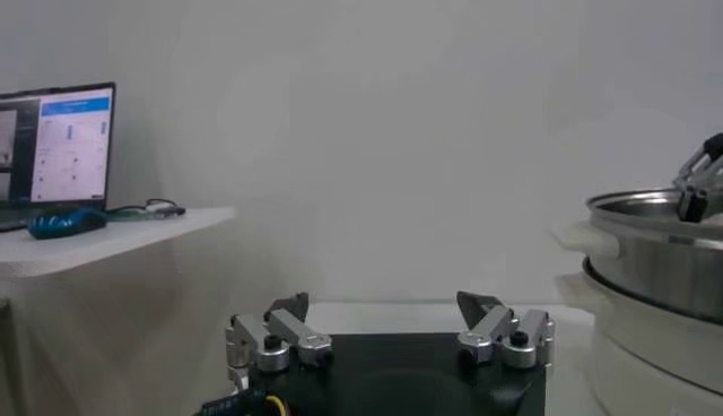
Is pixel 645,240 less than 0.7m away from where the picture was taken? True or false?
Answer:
true
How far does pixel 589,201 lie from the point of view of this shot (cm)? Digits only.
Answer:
42
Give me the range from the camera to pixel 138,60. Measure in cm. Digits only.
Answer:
78
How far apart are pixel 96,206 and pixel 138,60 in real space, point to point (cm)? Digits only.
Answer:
33
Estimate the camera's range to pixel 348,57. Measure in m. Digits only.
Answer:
0.69
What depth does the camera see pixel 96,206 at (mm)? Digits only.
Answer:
667
